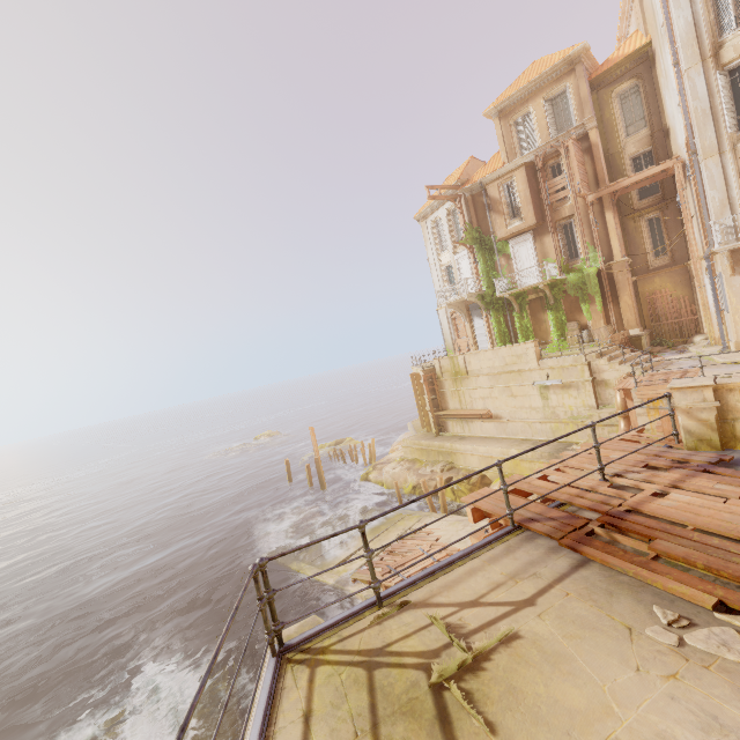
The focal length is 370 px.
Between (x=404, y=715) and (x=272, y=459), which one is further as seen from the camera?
(x=272, y=459)

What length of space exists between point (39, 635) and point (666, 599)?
2885 cm

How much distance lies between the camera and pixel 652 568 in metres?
3.74

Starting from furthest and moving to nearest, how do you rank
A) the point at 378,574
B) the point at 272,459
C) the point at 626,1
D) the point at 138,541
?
the point at 272,459
the point at 138,541
the point at 626,1
the point at 378,574

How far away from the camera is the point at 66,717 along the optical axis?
1380 centimetres

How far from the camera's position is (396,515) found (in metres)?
22.4

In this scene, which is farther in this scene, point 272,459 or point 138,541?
point 272,459

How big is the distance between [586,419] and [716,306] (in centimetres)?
731

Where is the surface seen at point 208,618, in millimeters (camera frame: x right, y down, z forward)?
(-7833, 12045, 17969)

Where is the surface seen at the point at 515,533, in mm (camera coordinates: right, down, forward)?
(2015, 2271, 5137)

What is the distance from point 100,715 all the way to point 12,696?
5669 millimetres

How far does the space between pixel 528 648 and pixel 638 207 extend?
2709 cm

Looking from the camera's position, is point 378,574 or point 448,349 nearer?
point 378,574

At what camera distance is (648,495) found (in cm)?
521

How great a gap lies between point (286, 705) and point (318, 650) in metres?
0.60

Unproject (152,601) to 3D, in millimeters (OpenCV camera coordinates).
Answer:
(-12177, 12952, 20672)

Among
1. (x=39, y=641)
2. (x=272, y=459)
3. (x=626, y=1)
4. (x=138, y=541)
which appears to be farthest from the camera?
(x=272, y=459)

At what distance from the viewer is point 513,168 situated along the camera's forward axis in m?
24.5

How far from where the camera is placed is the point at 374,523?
22031 millimetres

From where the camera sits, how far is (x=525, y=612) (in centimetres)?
370

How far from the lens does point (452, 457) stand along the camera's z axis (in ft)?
81.0

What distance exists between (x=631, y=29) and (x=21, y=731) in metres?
45.9

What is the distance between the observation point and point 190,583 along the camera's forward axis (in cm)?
2178
